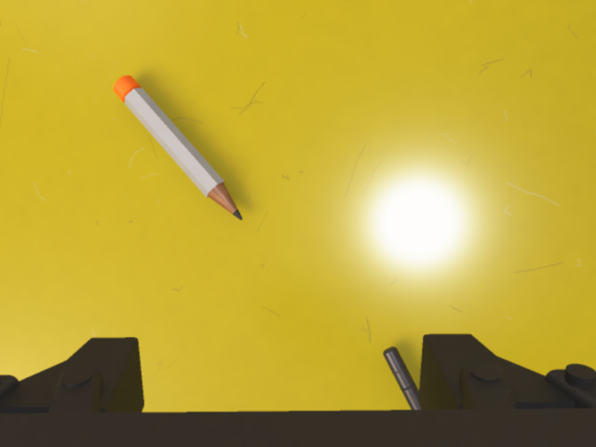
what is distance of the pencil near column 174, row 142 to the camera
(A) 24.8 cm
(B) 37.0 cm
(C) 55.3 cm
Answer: A
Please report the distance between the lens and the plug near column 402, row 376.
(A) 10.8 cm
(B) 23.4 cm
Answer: B
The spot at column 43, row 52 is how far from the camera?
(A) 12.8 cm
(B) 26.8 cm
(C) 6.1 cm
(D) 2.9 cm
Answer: B
